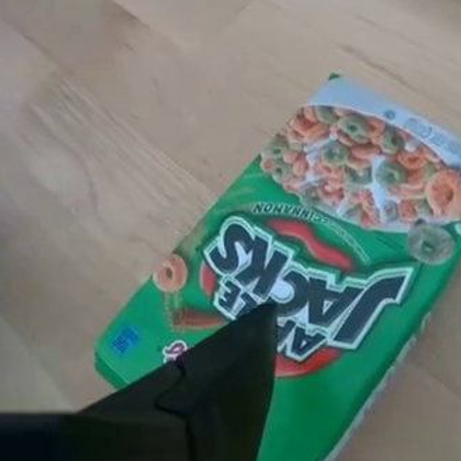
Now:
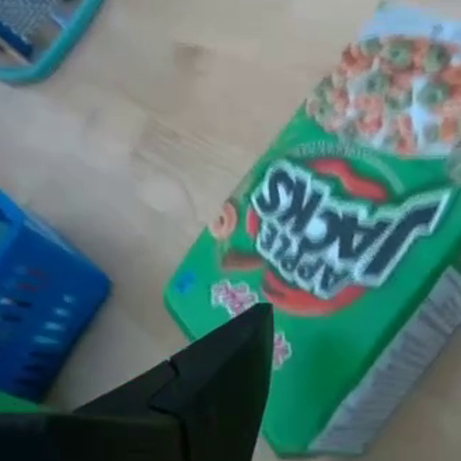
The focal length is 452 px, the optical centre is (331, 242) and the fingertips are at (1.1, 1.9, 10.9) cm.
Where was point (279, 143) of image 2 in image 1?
[233, 195]
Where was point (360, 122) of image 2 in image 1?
[322, 189]
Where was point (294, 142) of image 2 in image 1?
[251, 198]
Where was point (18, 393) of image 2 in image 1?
out of view
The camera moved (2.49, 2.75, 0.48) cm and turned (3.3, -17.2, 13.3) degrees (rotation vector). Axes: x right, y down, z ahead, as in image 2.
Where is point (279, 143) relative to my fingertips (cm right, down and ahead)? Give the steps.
Match in image 1: (233, 195)
Lens distortion: small
Corrected for the turn = (233, 195) rotated by (-3.3, 17.2, -13.3) degrees = (364, 230)
Disparity in y = 230 - 143 = 87 px
Pixels from centre = 230 - 242 = -12 px
Depth = (focal length * move down - pixels from centre * move ahead) / disparity = (452 * 2.75 - (-12) * 0.48) / 87 = (1243 - (-5.76)) / 87 = 1248.76 / 87 = 14.4 cm
Right of the camera = (x - centre x) * depth / focal length = (279 - 331) * 14.4 / 452 = -1.7 cm
Down from the camera = (y - centre y) * depth / focal length = (143 - 242) * 14.4 / 452 = -3.2 cm
Offset = (right, down, depth) - fingertips = (-1.7, -3.2, 14.4) - (1.1, 1.9, 10.9) = (-2.8, -5.1, 3.5) cm
Would the fingertips close on that exact spot? no
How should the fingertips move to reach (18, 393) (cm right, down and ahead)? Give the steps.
Match in image 1: out of view, so can't triangulate
Depth ~ 19.6 cm
Right of the camera = (x - centre x) * depth / focal length = (18 - 331) * 19.6 / 452 = -13.6 cm
Down from the camera = (y - centre y) * depth / focal length = (393 - 242) * 19.6 / 452 = 6.5 cm
Offset = (right, down, depth) - fingertips = (-13.6, 6.5, 19.6) - (1.1, 1.9, 10.9) = (-14.7, 4.6, 8.7) cm
Would the fingertips close on that exact spot? no
